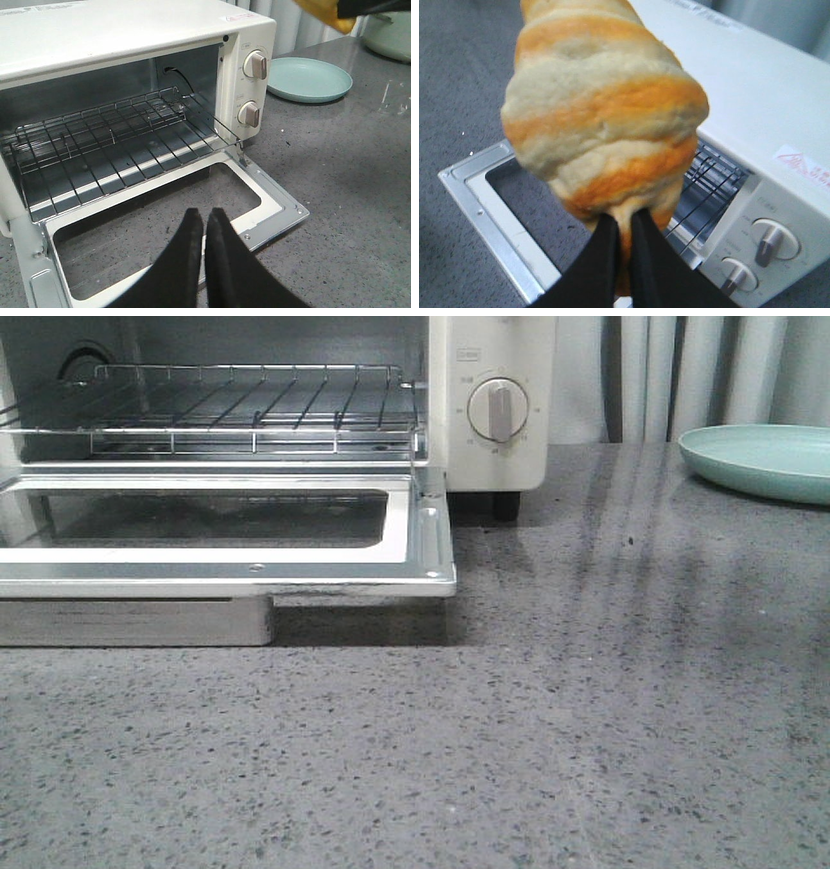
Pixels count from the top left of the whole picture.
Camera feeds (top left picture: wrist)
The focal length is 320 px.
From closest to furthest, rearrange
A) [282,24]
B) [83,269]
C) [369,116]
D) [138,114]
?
1. [83,269]
2. [138,114]
3. [369,116]
4. [282,24]

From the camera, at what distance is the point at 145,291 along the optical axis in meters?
0.065

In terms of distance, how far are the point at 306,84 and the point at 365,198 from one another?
0.321 meters

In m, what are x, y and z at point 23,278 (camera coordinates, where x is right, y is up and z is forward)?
(-0.164, -0.124, 0.289)

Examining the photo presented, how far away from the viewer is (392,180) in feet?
1.483

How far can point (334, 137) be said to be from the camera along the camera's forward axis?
1.750ft

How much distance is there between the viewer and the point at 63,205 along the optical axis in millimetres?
357

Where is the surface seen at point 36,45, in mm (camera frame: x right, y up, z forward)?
(-159, 89, 299)

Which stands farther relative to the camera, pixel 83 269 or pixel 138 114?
pixel 138 114

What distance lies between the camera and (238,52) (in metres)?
0.374

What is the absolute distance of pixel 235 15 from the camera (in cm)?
38.5

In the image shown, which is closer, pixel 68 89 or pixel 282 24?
pixel 68 89

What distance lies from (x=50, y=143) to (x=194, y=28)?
27.0 cm

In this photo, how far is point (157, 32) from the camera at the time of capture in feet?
1.105

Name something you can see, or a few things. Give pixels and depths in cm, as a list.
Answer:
- bread [324, 13]: 24.1 cm

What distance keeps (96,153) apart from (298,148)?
30.9 centimetres

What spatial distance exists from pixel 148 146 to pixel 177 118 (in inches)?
3.29

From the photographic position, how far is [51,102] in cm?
44.5
